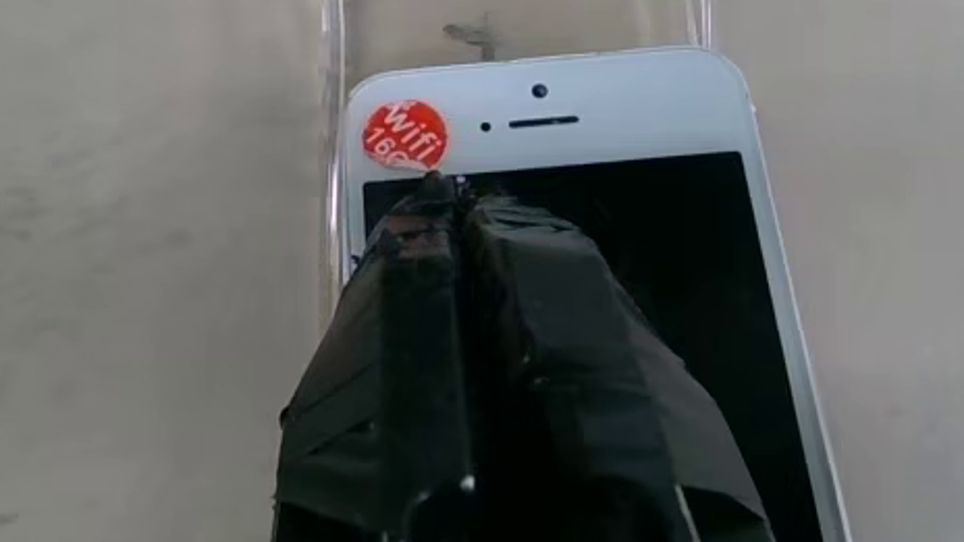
### Ignore everything else; how wide is the red round sticker (m)?
Around 0.011 m, I'd say.

### i need the depth for the red round sticker
[m]
0.106 m.

